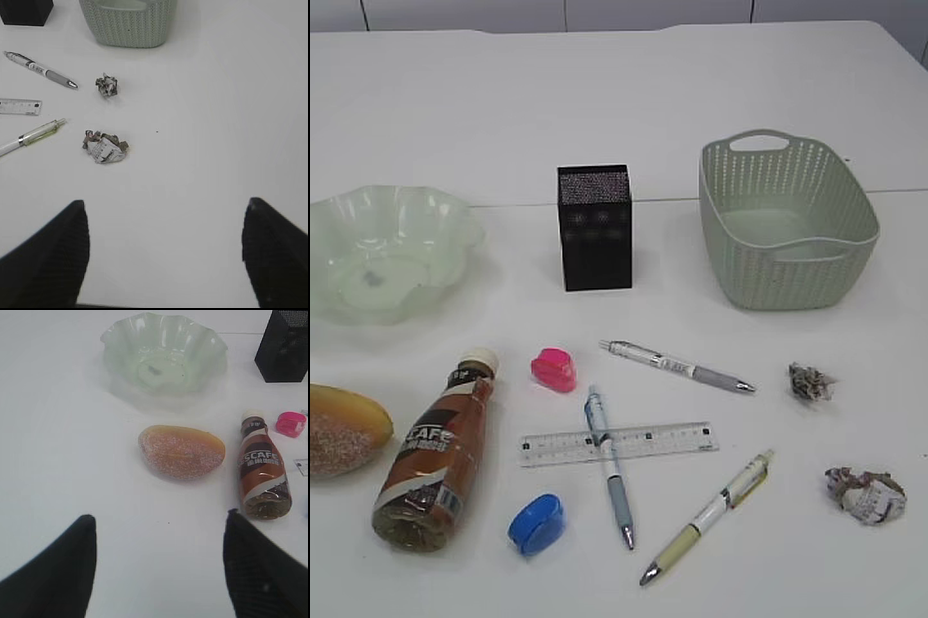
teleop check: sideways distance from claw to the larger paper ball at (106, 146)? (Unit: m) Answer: 0.067 m left.
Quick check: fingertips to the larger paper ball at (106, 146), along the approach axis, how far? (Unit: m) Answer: Approx. 0.250 m.
